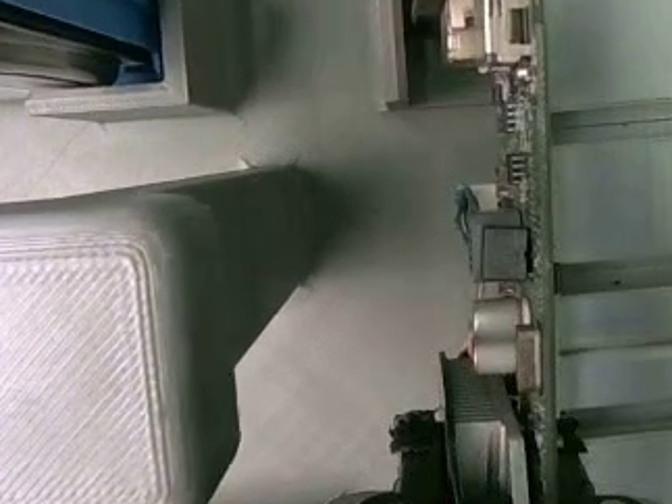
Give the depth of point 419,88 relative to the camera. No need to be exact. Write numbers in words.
nineteen centimetres
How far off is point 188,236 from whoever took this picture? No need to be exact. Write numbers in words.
eight centimetres
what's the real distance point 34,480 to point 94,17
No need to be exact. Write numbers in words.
nine centimetres
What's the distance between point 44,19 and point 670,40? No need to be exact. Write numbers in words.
fifteen centimetres
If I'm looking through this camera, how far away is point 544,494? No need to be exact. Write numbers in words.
twelve centimetres
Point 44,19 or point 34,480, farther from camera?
point 44,19
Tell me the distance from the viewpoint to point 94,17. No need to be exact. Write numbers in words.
fifteen centimetres
